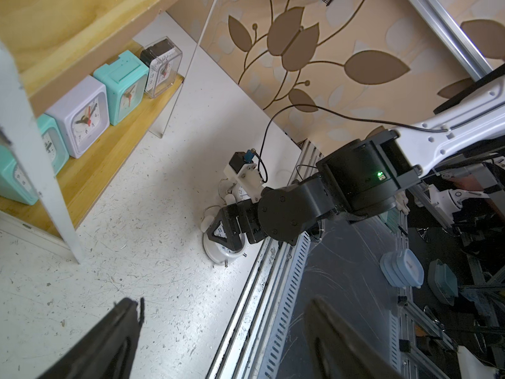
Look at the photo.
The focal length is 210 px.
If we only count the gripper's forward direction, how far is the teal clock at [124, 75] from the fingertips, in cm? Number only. 19.9
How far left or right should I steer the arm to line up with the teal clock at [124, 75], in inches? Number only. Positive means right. -4.3
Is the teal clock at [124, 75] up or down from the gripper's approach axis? up
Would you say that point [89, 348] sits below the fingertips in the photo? yes
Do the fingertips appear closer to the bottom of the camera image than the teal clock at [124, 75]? yes
